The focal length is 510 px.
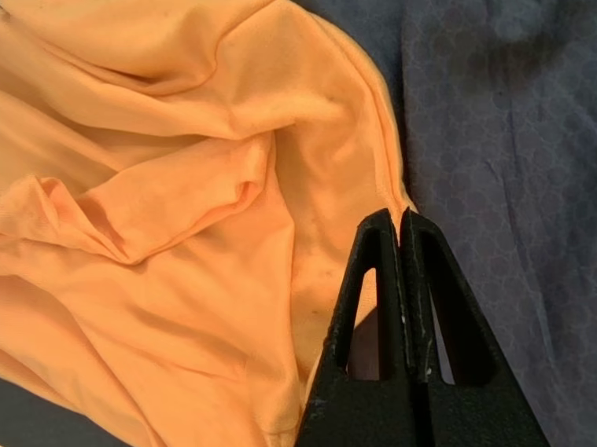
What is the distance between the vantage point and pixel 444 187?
0.564 feet

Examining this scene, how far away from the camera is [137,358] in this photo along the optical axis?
0.226 metres

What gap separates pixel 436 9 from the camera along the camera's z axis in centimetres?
18.1

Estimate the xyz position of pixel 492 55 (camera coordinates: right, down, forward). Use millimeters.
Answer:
(68, -59, 172)

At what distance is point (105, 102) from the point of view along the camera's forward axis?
22.0 cm

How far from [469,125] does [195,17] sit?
106mm

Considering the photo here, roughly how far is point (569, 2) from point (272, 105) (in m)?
0.109

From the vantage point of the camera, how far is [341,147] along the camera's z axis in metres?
0.188

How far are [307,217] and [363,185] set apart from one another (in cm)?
2.7

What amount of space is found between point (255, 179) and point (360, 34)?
0.232ft

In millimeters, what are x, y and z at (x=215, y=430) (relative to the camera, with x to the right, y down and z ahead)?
(-33, 84, 207)

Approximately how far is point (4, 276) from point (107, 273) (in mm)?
66

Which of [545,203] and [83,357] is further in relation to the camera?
[83,357]

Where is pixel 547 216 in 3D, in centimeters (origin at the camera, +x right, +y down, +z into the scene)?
(8.3, -0.2, 15.9)

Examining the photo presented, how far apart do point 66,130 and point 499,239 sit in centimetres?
19.9

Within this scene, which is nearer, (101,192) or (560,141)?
(560,141)

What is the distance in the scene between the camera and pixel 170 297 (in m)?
0.220

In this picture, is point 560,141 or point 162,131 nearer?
point 560,141

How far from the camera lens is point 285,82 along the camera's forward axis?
0.193m

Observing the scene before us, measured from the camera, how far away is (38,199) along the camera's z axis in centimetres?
23.9

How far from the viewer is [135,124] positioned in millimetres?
220
